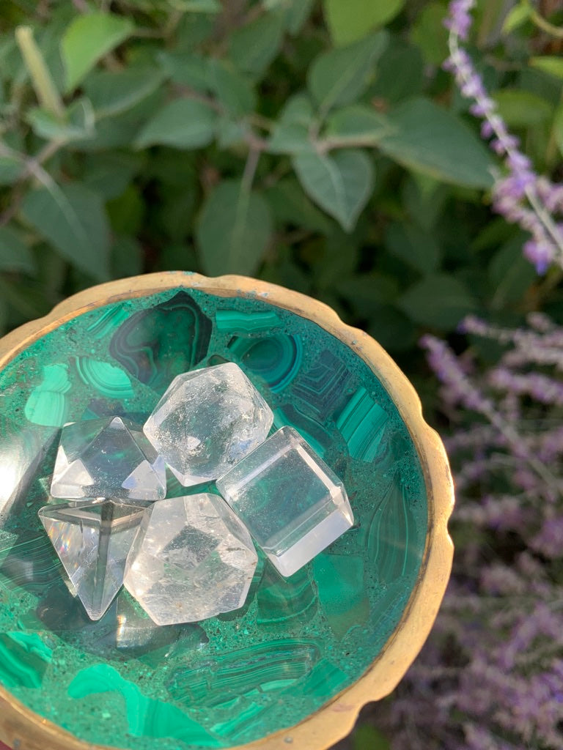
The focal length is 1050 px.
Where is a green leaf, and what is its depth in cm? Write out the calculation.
Position in the image: (436, 144)
Opposite edges: (388, 116), (492, 179)
Size in pixels = sqrt((492 - 388)**2 + (179 - 116)**2) = 122 px
Actual size ~ 5.7 cm
Depth = focal length * actual size / size in pixels = 1050 * 5.7 / 122 = 49.1 cm
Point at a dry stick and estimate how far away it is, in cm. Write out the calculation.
Position in the image: (39, 72)
Opposite edges: (20, 26), (59, 119)
Size in pixels = sqrt((59 - 20)**2 + (119 - 26)**2) = 101 px
Actual size ~ 4.4 cm
Depth = focal length * actual size / size in pixels = 1050 * 4.4 / 101 = 45.7 cm
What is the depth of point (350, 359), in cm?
36.3
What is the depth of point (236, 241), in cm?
53.3
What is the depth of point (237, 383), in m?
0.365
